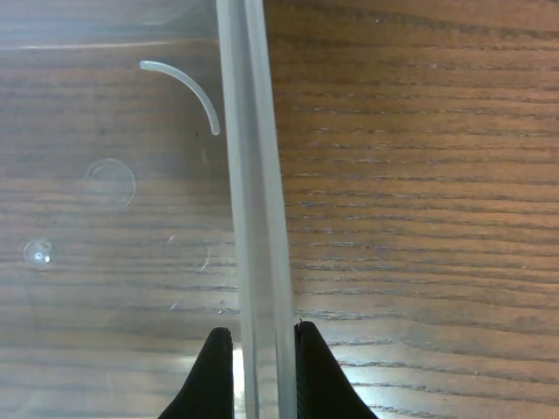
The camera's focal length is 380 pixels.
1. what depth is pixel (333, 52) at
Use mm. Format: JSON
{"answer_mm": 141}
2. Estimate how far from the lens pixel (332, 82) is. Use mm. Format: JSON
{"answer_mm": 143}
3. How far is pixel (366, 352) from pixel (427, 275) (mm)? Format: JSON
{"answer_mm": 42}
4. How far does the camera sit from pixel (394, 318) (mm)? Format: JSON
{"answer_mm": 159}
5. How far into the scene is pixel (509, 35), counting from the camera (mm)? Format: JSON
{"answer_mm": 140}
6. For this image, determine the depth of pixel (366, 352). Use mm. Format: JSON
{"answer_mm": 161}
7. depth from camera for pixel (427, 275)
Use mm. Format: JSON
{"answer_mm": 155}
